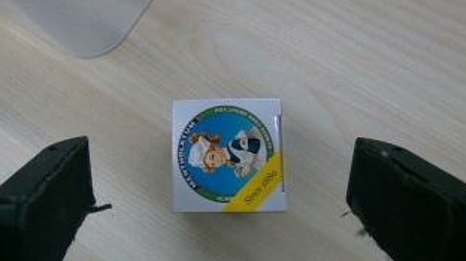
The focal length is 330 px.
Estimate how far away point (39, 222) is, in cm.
6.9
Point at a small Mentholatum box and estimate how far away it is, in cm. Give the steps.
Location: (226, 130)
Opposite edges: (229, 99), (229, 211)
Size in the image = 211 - 99 = 112 px
Real size ≈ 4.3 cm
Distance from the camera = focal length × real size / size in the image = 330 × 4.3 / 112 = 12.7 cm
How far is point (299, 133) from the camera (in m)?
0.192
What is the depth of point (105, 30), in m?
0.207
